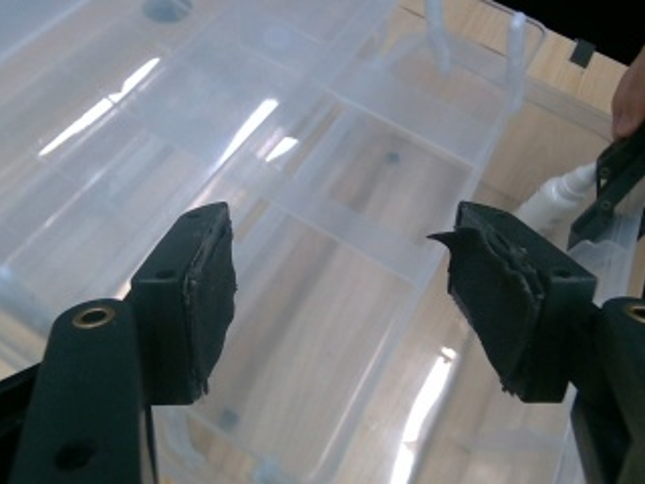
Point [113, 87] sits 38 cm from the camera.
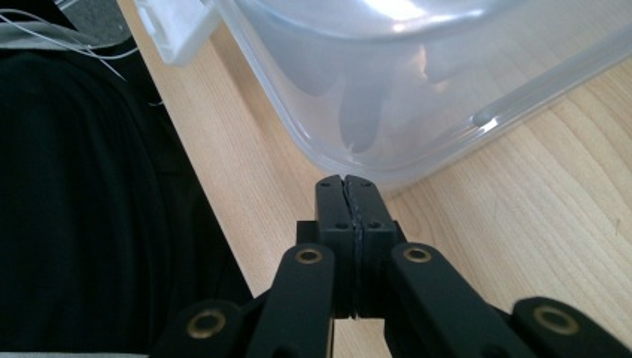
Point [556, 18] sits 22 cm from the camera.
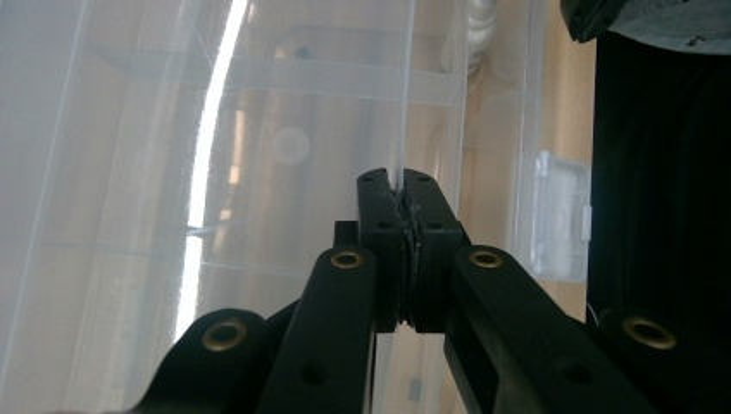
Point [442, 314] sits 9 cm from the camera.
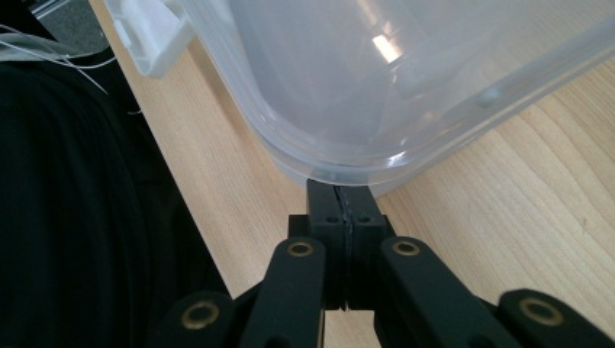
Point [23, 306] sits 19 cm from the camera.
